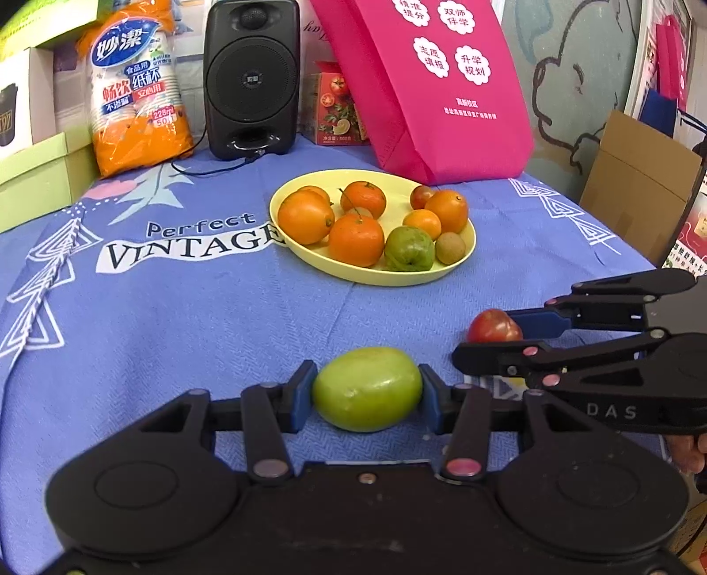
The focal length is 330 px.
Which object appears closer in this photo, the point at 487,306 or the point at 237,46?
the point at 487,306

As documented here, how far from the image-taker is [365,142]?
49.7cm

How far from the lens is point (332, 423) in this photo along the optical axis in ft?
0.432

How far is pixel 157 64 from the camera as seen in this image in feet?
1.037

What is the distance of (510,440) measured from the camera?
0.455 feet

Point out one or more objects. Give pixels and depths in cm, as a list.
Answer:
- yellow plate [309, 254]: 23.7 cm
- green fruit [367, 388]: 12.5 cm

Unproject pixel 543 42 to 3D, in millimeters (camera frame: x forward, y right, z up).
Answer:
(605, 497, 692)

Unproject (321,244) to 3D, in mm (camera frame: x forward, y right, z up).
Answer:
(266, -34, 40)

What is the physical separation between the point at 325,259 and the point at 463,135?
1.079 feet

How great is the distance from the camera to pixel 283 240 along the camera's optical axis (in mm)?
272

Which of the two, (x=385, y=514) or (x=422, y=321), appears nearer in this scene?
(x=385, y=514)

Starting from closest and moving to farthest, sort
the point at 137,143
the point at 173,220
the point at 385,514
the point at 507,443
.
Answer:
the point at 385,514
the point at 507,443
the point at 173,220
the point at 137,143

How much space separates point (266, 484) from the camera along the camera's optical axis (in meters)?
0.055

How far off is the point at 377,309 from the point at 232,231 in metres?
0.153

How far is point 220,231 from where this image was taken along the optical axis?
0.895 feet

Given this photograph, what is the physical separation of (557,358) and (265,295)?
7.01 inches

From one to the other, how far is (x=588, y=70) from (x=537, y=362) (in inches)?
47.10

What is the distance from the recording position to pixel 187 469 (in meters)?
0.054
